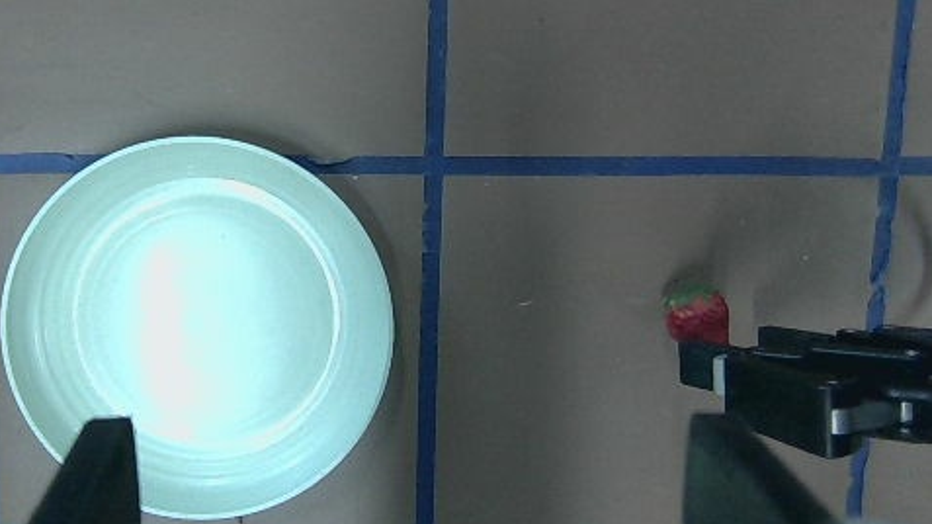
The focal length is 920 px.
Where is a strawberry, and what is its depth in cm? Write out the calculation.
Pixel: (694, 305)
Endpoints: (667, 313), (727, 313)
Size in the image = 727 - 667 = 60 px
Physical size ≈ 2.9 cm
Distance = focal length × physical size / size in the image = 920 × 2.9 / 60 = 44.5 cm
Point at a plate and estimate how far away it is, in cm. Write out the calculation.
Pixel: (196, 294)
Endpoints: (30, 226), (368, 423)
Size in the image = √((368 - 30)² + (423 - 226)²) = 391 px
Physical size ≈ 19.6 cm
Distance = focal length × physical size / size in the image = 920 × 19.6 / 391 = 46.1 cm
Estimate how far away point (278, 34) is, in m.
0.459
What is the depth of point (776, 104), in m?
0.469
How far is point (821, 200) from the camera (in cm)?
47.7
